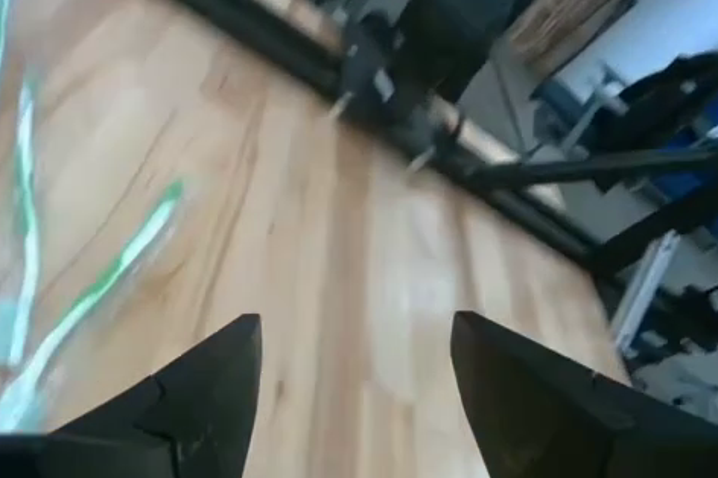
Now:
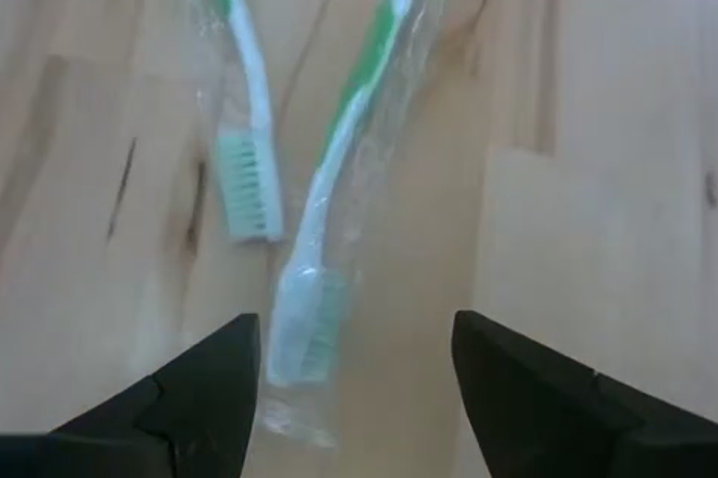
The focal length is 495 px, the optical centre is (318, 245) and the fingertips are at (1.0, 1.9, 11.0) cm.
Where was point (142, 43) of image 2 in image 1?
out of view
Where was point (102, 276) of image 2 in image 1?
out of view
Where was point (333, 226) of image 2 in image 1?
[51, 368]
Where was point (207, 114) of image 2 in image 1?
out of view
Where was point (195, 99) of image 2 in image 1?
out of view
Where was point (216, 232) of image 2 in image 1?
out of view
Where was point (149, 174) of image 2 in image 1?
out of view
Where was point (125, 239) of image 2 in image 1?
out of view
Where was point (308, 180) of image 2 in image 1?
[42, 338]
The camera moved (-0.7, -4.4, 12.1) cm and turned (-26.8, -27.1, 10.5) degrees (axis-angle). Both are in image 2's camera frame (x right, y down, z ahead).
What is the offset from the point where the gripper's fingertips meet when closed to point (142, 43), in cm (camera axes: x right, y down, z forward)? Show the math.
In image 1: out of view, so can't triangulate
Estimated depth ≈ 14.4 cm
Right of the camera = (x - centre x) * depth / focal length = (142 - 318) * 14.4 / 495 = -5.1 cm
Down from the camera = (y - centre y) * depth / focal length = (43 - 245) * 14.4 / 495 = -5.9 cm
Offset = (right, down, depth) - fingertips = (-5.1, -5.9, 14.4) - (1.0, 1.9, 11.0) = (-6.1, -7.8, 3.4) cm
Between the fingers? no
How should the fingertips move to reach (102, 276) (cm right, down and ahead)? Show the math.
In image 1: out of view, so can't triangulate
Estimated depth ≈ 13.1 cm
Right of the camera = (x - centre x) * depth / focal length = (102 - 318) * 13.1 / 495 = -5.7 cm
Down from the camera = (y - centre y) * depth / focal length = (276 - 245) * 13.1 / 495 = 0.8 cm
Offset = (right, down, depth) - fingertips = (-5.7, 0.8, 13.1) - (1.0, 1.9, 11.0) = (-6.7, -1.1, 2.1) cm
Between the fingers? no
